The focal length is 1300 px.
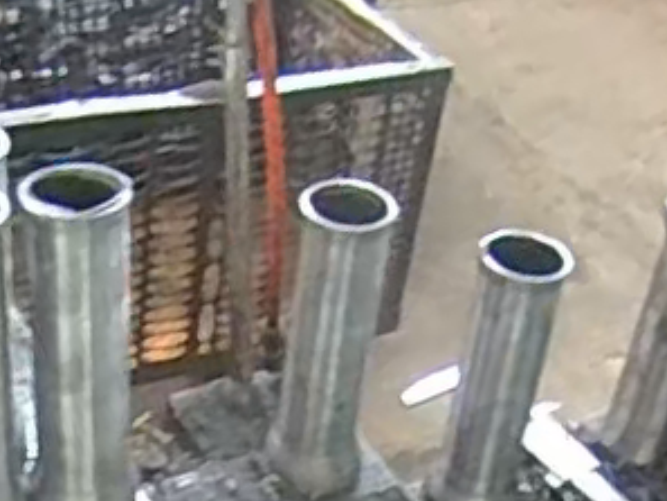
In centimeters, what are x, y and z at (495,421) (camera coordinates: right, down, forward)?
(9.5, 10.2, 79.1)

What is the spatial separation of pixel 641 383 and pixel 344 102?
3.490 feet

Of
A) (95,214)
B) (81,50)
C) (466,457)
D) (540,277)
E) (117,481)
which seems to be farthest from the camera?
(81,50)

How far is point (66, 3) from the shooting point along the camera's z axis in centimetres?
218.9

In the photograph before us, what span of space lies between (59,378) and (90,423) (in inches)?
1.30

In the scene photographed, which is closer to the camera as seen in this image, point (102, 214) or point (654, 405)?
point (102, 214)

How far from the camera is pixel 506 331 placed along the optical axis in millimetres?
757

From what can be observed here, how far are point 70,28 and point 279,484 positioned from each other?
157.6cm

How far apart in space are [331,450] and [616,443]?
8.21 inches

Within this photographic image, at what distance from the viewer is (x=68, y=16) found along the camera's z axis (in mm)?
2184

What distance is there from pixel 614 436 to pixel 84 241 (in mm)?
429

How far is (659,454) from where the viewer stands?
871 mm

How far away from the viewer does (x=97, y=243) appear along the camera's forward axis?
58.9 cm

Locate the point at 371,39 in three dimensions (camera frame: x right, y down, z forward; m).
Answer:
(0.057, -0.325, 2.018)

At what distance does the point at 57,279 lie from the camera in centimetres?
59.0

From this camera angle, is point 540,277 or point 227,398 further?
point 227,398

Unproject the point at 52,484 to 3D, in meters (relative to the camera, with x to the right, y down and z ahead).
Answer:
(-0.142, 0.119, 0.649)

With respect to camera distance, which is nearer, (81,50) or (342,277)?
(342,277)

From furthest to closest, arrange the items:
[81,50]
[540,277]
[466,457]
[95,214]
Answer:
[81,50] → [466,457] → [540,277] → [95,214]

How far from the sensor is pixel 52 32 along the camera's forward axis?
2194mm

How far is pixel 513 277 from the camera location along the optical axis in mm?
731

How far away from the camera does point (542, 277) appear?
73.1 centimetres

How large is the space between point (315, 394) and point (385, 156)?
1131 mm
